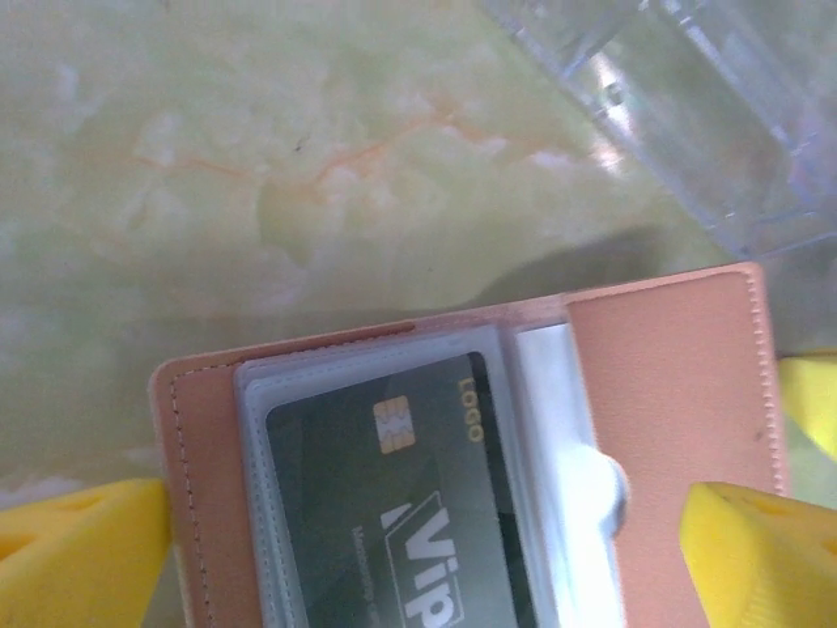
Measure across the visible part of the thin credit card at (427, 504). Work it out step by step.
True span ≈ 4.6 cm
Endpoints: (290, 532), (508, 488)
Apparent span = √((508 - 290)² + (532 - 488)²) = 222 px
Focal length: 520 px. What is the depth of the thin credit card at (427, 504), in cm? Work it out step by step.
Depth = focal length × true span / apparent span = 520 × 4.6 / 222 = 10.8 cm
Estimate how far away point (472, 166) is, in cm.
14.5
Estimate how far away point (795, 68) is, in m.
0.22
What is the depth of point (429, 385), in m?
0.10
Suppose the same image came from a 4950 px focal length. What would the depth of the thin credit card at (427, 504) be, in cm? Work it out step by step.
Depth = focal length × true span / apparent span = 4950 × 4.6 / 222 = 102.6 cm
